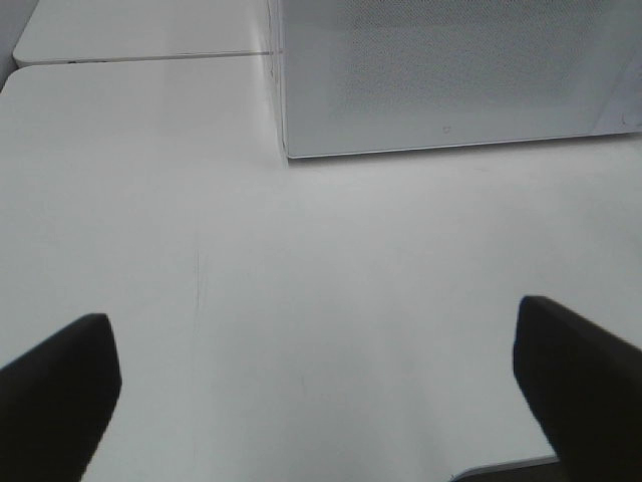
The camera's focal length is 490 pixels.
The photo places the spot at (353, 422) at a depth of 14 inches.
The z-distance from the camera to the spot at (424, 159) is 22 inches.
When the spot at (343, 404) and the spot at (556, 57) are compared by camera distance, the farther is the spot at (556, 57).
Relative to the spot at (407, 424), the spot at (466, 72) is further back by 5 inches.
